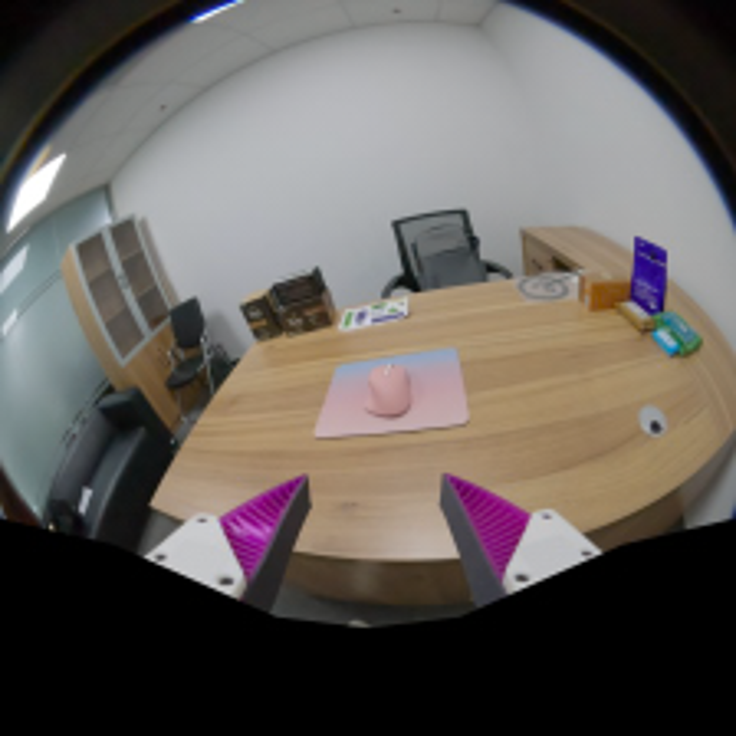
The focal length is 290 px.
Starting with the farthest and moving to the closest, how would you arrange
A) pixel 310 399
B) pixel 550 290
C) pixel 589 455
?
1. pixel 550 290
2. pixel 310 399
3. pixel 589 455

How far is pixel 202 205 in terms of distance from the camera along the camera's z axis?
174.0 cm

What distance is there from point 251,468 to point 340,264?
1.759 m

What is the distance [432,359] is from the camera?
0.564 metres

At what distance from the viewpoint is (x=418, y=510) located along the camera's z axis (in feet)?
1.055

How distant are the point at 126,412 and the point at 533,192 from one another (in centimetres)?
310.4

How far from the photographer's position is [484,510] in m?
0.110

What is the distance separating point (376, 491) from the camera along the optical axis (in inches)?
14.31

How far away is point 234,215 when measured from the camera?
1.796 meters

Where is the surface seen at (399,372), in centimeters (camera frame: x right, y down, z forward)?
(5.3, 0.9, 49.6)

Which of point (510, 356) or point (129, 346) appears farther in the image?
point (129, 346)

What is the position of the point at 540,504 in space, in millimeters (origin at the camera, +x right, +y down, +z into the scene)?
(206, 164, 269)

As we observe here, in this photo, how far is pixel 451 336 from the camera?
2.014 feet

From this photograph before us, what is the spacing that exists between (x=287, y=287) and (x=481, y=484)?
0.699m

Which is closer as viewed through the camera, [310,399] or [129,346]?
[310,399]

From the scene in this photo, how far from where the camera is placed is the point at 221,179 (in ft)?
5.294

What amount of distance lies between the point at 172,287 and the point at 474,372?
108.45 inches

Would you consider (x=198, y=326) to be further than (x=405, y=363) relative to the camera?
Yes

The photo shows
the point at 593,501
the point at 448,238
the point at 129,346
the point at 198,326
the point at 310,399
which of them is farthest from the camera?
the point at 198,326

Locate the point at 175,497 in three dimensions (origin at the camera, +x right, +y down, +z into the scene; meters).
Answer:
(-0.382, 0.259, 0.427)

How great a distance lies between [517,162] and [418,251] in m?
1.077

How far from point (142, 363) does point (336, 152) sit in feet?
6.916

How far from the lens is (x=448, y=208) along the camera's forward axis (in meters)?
1.630
